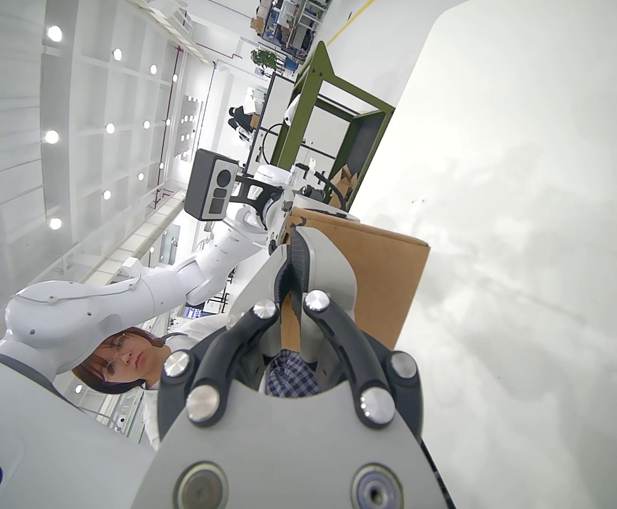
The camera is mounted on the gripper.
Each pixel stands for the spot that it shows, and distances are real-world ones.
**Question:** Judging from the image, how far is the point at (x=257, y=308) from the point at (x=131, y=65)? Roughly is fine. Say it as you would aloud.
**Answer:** Twenty-one feet.

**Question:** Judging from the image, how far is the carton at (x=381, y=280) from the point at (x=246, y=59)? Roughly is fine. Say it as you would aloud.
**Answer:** Twenty-three feet.

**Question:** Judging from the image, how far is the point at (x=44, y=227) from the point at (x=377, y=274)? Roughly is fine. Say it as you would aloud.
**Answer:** Seventeen feet.

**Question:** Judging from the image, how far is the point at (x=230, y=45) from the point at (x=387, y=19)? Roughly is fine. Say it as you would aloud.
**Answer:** Sixteen feet.

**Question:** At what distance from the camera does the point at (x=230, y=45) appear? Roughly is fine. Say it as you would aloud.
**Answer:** Seventeen feet.

